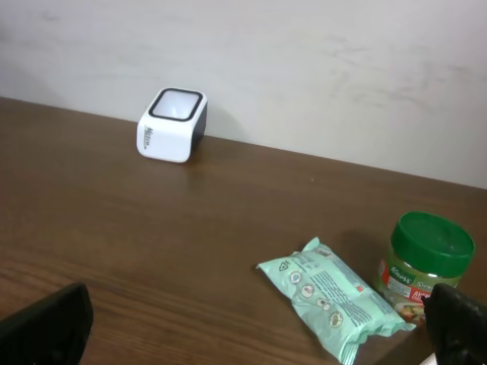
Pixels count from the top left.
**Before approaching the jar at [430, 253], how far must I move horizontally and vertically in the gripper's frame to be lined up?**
You'd move 14.4cm to the right and 9.5cm down.

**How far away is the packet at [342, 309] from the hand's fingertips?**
It measures 19.5cm.

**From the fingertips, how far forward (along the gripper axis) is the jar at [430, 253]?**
14.9cm forward.

